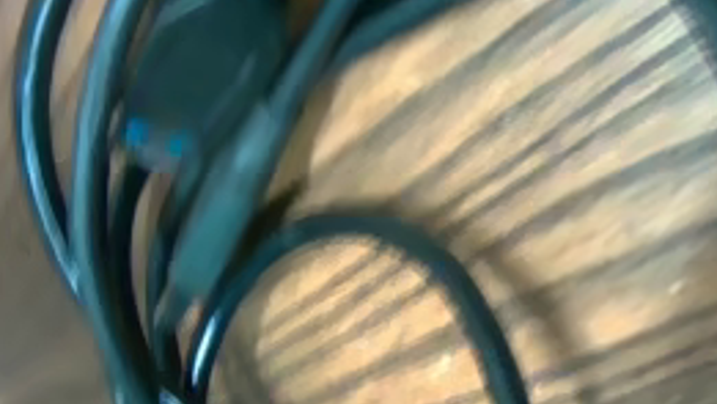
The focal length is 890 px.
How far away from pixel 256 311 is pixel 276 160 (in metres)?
0.037

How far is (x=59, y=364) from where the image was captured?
208mm

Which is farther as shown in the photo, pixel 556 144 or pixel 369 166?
pixel 369 166

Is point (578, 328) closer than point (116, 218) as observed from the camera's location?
Yes

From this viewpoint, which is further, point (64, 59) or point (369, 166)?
point (64, 59)

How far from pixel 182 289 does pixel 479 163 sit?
0.182 ft

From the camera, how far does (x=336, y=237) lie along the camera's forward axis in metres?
0.139

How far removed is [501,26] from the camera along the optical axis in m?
0.112

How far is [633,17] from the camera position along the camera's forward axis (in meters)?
0.100

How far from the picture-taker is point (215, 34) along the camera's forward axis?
0.121 meters

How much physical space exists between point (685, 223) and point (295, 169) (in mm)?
63

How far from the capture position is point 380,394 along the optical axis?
14.5 centimetres

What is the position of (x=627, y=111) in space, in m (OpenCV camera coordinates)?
(0.032, -0.011, 0.104)

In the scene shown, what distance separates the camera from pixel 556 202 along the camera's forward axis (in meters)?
0.113

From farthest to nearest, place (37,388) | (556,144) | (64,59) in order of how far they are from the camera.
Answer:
1. (37,388)
2. (64,59)
3. (556,144)

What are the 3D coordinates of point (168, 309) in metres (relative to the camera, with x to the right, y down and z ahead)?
(-0.030, 0.018, 0.152)

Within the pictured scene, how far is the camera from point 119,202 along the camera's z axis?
15.3cm

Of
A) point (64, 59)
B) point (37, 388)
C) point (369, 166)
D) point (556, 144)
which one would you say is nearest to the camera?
point (556, 144)

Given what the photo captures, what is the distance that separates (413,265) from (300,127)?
0.088 feet

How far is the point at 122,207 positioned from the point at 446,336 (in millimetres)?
57

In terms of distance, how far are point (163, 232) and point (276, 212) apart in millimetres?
19

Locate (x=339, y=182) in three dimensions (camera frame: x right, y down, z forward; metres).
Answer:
(-0.002, -0.003, 0.137)

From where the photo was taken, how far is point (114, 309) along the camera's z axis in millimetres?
150
